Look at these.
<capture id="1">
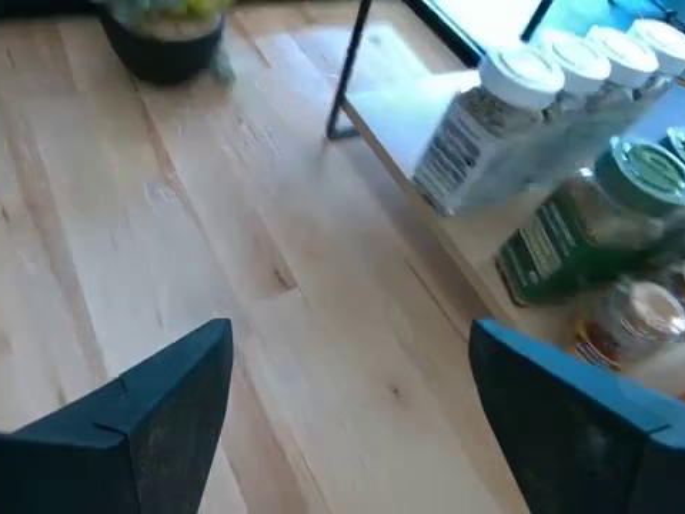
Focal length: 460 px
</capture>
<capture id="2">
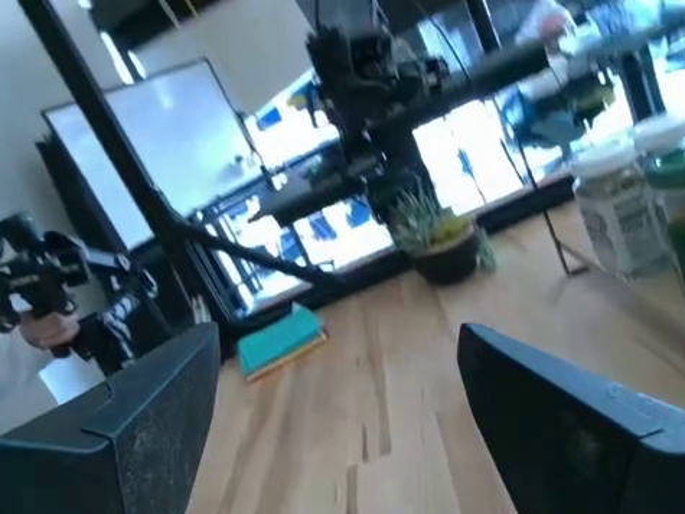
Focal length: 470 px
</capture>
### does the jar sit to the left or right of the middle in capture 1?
Right.

